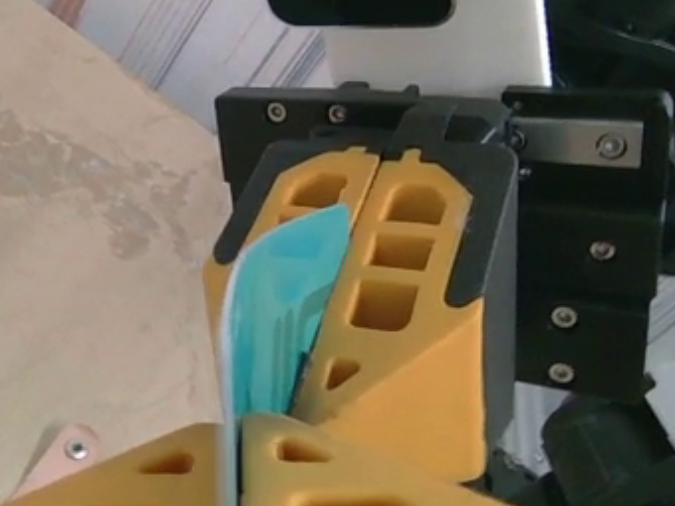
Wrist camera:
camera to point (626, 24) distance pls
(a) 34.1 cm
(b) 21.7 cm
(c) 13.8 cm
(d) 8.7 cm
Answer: (b)
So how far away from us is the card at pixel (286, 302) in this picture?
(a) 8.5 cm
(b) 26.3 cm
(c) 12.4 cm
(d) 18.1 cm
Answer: (c)
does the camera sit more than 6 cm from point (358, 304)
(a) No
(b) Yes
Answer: (b)
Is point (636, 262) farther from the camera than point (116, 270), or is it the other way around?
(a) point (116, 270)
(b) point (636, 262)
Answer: (a)
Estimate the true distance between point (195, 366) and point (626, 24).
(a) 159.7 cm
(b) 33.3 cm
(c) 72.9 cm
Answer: (b)
